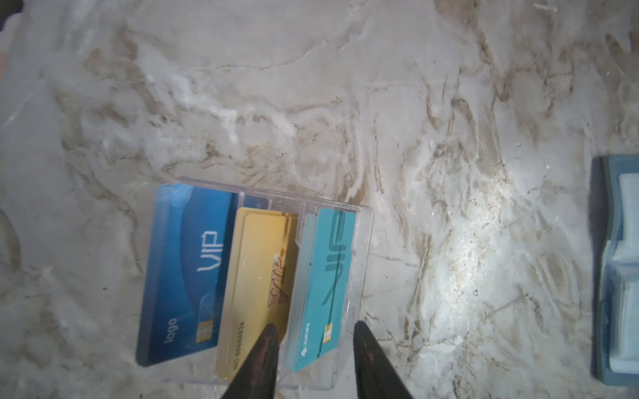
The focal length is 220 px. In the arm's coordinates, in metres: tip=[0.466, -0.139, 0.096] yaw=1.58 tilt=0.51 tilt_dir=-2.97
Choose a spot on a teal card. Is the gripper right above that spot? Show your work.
Teal card: pixel (324, 276)
Going straight down, the gripper lands at: (318, 304)
Offset right in the image ~ 0.003 m
Offset up in the image ~ 0.014 m
Image right, in the arm's axes = (cos(yaw), sin(yaw)) = (cos(1.58), sin(1.58)) = (-0.009, 1.000)
Image up, in the arm's axes = (-sin(yaw), cos(yaw)) = (-1.000, -0.009)
Move = offset right * image right + offset up * image up = 0.003 * (-0.009, 1.000) + 0.014 * (-1.000, -0.009) = (-0.014, 0.003) m
Target = tip + move = (0.466, -0.139) + (-0.014, 0.003) = (0.452, -0.136) m
Distance to move = sqrt((-0.014)**2 + 0.003**2) = 0.014 m
Lined up (within 0.02 m)? 0.014 < 0.02, so yes
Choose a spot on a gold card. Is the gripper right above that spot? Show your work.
Gold card: pixel (255, 276)
Going straight down, the gripper lands at: (318, 304)
Offset right in the image ~ -0.034 m
Offset up in the image ~ 0.017 m
Image right, in the arm's axes = (cos(yaw), sin(yaw)) = (cos(1.58), sin(1.58)) = (-0.009, 1.000)
Image up, in the arm's axes = (-sin(yaw), cos(yaw)) = (-1.000, -0.009)
Move = offset right * image right + offset up * image up = -0.034 * (-0.009, 1.000) + 0.017 * (-1.000, -0.009) = (-0.017, -0.034) m
Target = tip + move = (0.466, -0.139) + (-0.017, -0.034) = (0.449, -0.173) m
Distance to move = sqrt((-0.017)**2 + (-0.034)**2) = 0.038 m
Lined up (within 0.02 m)? 0.038 >= 0.02, so no
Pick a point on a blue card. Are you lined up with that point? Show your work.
Blue card: pixel (183, 269)
Going straight down, the gripper lands at: (318, 304)
Offset right in the image ~ -0.069 m
Offset up in the image ~ 0.024 m
Image right, in the arm's axes = (cos(yaw), sin(yaw)) = (cos(1.58), sin(1.58)) = (-0.009, 1.000)
Image up, in the arm's axes = (-sin(yaw), cos(yaw)) = (-1.000, -0.009)
Move = offset right * image right + offset up * image up = -0.069 * (-0.009, 1.000) + 0.024 * (-1.000, -0.009) = (-0.023, -0.069) m
Target = tip + move = (0.466, -0.139) + (-0.023, -0.069) = (0.443, -0.208) m
Distance to move = sqrt((-0.023)**2 + (-0.069)**2) = 0.073 m
Lined up (within 0.02 m)? 0.073 >= 0.02, so no
